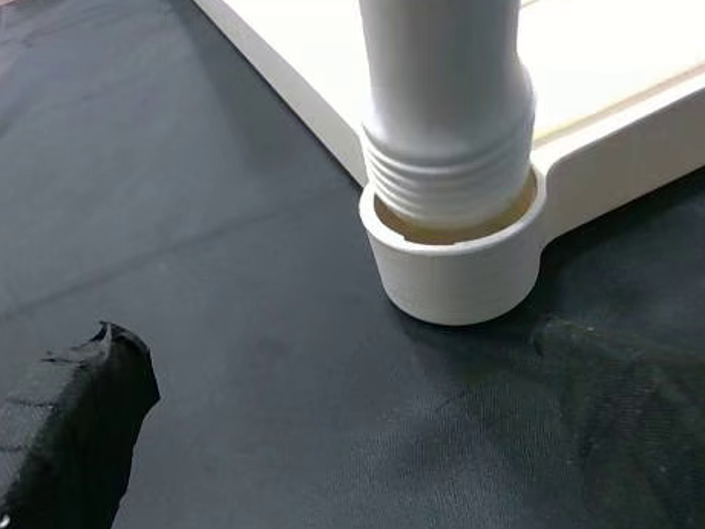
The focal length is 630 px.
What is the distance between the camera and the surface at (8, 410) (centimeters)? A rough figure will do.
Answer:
7 cm.
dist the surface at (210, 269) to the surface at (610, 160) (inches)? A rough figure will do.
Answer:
6 in.
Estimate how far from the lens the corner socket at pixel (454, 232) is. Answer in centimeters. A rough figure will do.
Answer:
17 cm.
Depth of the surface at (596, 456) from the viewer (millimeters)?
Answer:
88 mm.
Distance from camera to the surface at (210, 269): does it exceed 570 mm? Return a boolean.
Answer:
False
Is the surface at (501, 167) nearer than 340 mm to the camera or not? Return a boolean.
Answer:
True
